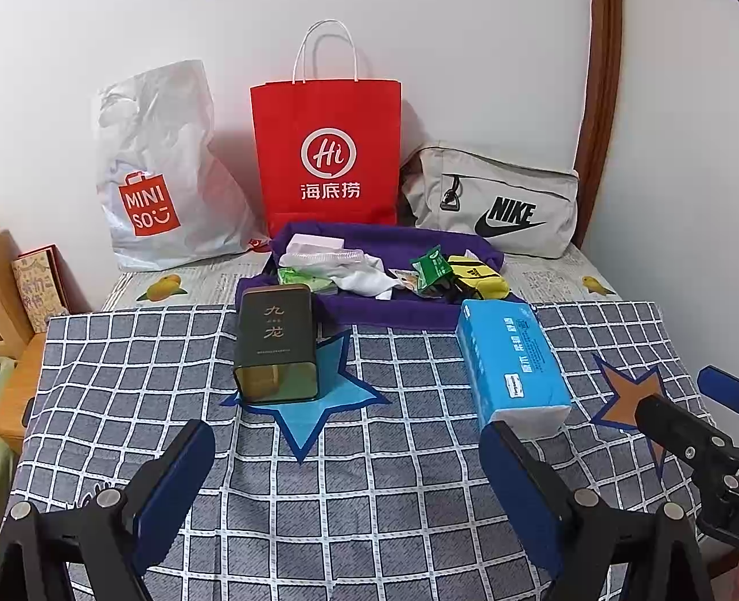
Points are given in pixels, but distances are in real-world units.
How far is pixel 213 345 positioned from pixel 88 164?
541 mm

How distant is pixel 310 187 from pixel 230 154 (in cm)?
19.6

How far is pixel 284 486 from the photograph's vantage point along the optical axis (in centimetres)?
26.7

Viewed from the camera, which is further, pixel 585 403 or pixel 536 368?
pixel 585 403

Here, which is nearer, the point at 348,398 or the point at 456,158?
the point at 348,398

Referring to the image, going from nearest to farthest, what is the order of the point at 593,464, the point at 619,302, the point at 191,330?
the point at 593,464 < the point at 191,330 < the point at 619,302

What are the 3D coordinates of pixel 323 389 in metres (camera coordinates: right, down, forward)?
(-0.048, 0.093, 0.360)

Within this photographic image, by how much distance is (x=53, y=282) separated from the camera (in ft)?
1.92

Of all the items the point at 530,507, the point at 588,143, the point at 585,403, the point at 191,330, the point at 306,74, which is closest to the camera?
the point at 530,507

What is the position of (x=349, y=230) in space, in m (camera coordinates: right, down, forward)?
(-0.032, -0.117, 0.581)

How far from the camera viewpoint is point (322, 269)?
0.45 metres

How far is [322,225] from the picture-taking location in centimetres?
57.9

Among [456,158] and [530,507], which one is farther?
[456,158]

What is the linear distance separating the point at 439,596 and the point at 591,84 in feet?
3.11

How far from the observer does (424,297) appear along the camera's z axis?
0.46 m

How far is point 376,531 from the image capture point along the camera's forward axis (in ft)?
0.80

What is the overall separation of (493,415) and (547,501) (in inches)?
9.42

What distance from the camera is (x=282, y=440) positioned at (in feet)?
1.00

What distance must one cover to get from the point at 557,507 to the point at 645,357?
517mm

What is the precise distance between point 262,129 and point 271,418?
16.56 inches

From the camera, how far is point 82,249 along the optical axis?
616 mm

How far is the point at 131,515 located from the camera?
0.179 ft

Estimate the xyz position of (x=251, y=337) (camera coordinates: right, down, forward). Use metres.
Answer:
(-0.115, 0.035, 0.329)
